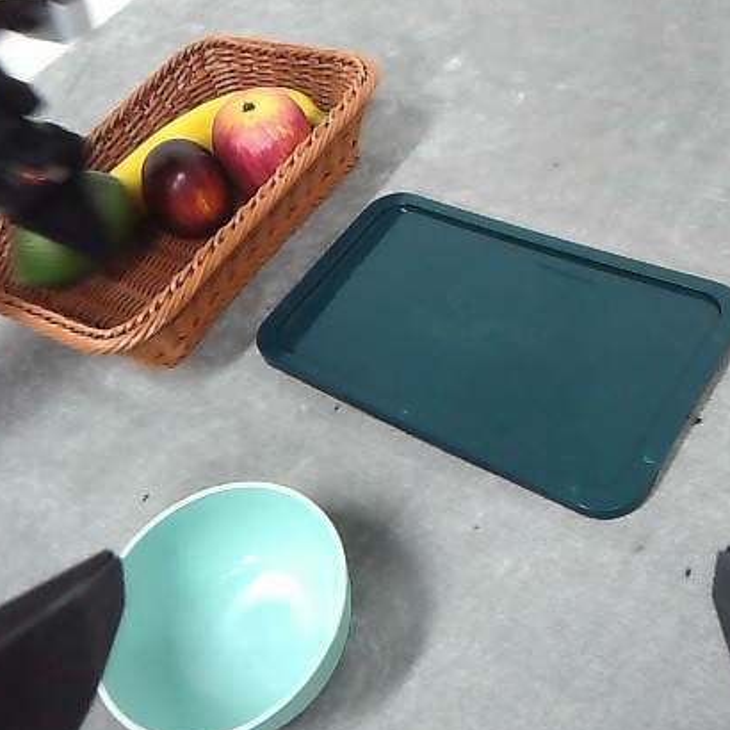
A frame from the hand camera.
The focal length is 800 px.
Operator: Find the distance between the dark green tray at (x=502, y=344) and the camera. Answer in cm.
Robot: 47.4 cm.
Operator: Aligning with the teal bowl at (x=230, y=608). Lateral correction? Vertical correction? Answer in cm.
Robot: 9.5 cm to the left; 18.1 cm down.
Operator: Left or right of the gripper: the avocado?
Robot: Left.
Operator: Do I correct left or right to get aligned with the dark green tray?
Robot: Right.
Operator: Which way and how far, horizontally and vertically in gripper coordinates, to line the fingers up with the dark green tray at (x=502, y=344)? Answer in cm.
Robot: 5.0 cm to the right; 7.9 cm down.
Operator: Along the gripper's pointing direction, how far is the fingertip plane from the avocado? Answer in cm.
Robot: 38.5 cm.
